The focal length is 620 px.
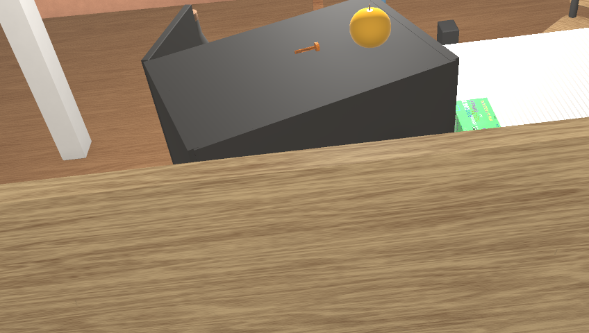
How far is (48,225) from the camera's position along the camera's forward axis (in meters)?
0.419

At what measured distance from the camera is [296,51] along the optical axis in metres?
1.013

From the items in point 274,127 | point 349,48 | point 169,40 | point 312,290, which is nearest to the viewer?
point 312,290

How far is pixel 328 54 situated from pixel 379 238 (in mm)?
617

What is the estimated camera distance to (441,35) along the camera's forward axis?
92.92 inches

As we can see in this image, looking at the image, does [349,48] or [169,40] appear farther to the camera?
[169,40]

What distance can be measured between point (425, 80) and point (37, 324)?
2.193 feet

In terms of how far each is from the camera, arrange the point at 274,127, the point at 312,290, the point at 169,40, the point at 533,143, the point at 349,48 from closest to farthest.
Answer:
the point at 533,143, the point at 312,290, the point at 274,127, the point at 349,48, the point at 169,40

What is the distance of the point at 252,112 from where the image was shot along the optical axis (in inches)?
35.79

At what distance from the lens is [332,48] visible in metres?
1.026

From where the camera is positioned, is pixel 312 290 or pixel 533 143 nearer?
pixel 533 143

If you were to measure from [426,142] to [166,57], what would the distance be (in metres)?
0.748

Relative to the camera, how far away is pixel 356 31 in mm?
981

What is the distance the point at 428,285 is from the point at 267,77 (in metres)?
0.571

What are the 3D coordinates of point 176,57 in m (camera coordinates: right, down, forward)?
(-0.201, -0.185, 1.059)

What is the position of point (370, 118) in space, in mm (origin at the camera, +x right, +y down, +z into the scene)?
(117, -74, 954)

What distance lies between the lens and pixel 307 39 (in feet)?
3.473

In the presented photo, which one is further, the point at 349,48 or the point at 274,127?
the point at 349,48

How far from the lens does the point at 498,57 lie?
5.025 feet

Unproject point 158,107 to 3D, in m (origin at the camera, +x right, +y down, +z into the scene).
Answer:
(-0.238, -0.103, 1.090)

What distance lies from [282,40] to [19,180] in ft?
6.653

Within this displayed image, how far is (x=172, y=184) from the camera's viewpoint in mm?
400

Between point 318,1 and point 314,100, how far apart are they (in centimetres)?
196.6
